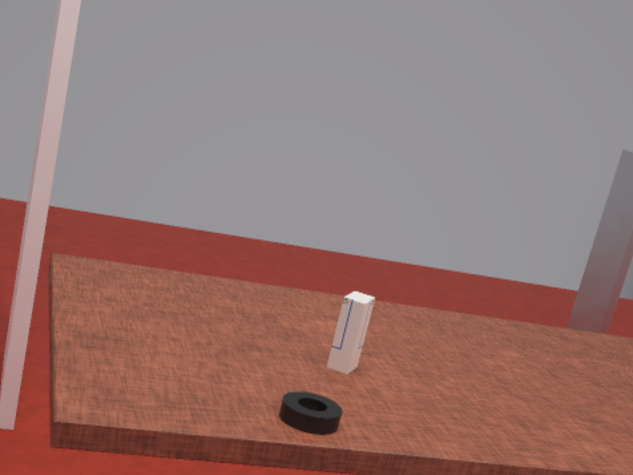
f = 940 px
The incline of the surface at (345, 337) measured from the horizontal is 90 deg.
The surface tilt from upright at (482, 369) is 90 deg.
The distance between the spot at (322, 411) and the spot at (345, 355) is 188 mm.
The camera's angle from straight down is 78 deg.
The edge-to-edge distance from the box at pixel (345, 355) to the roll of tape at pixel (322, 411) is 142 mm.
